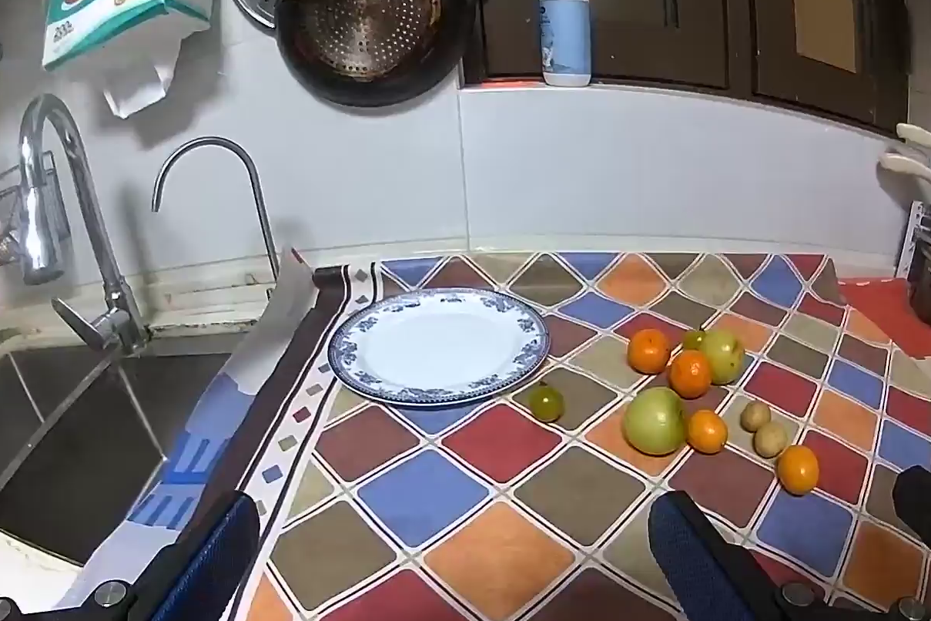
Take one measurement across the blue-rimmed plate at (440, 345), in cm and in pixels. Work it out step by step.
Actual span ≈ 21.5 cm
Edge pixels: (329, 354), (548, 339)
Span in pixels = √((548 - 329)² + (354 - 339)²) = 220 px
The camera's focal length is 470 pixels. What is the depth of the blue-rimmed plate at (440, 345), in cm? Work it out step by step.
Distance from the camera = focal length × actual span / span in pixels = 470 × 21.5 / 220 = 45.9 cm
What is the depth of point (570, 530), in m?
0.278
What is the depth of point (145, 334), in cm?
58.9
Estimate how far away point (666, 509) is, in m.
0.097
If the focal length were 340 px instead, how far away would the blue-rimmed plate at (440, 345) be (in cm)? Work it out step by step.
Distance from the camera = focal length × actual span / span in pixels = 340 × 21.5 / 220 = 33.2 cm
